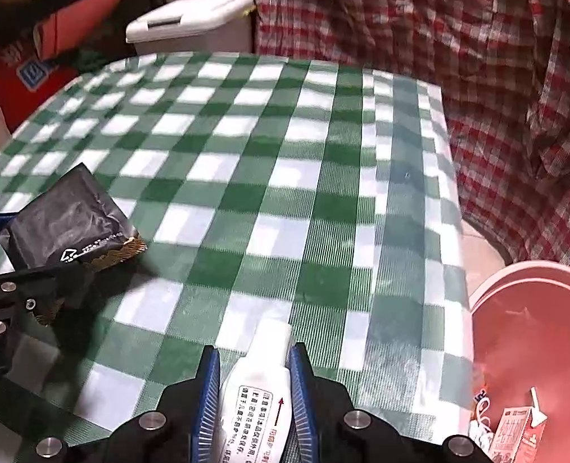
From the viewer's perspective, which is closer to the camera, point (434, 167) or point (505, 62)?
point (434, 167)

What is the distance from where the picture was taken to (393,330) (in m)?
0.159

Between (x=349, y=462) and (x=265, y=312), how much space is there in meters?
0.111

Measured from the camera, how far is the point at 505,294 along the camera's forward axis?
9.13 inches

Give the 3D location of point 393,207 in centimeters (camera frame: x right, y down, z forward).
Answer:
(6.9, -1.6, 21.4)

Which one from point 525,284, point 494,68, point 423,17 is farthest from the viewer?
point 423,17

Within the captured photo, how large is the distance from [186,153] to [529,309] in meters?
0.324

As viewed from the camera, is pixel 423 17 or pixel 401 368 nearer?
pixel 401 368

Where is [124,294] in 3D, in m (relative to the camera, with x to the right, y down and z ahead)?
(-0.091, 0.034, 0.178)

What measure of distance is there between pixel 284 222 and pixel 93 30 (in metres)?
0.687

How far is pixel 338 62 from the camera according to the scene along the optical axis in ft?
2.194

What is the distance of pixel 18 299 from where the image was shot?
10.7 centimetres

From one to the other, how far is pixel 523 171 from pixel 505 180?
4.5 cm

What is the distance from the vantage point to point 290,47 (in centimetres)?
67.4

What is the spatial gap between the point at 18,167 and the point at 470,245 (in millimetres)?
716

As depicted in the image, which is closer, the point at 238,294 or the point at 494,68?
the point at 238,294

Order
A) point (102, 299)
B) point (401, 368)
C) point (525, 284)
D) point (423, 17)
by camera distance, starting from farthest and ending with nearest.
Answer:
point (423, 17), point (525, 284), point (102, 299), point (401, 368)

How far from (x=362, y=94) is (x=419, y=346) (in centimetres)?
25.5

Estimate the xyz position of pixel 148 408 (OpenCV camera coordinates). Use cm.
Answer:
(-6.3, 8.2, 13.7)

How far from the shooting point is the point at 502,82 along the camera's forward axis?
0.437 metres

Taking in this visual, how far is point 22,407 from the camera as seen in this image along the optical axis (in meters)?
0.129

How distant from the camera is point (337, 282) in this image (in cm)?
18.1

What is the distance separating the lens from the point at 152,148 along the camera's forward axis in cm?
27.0
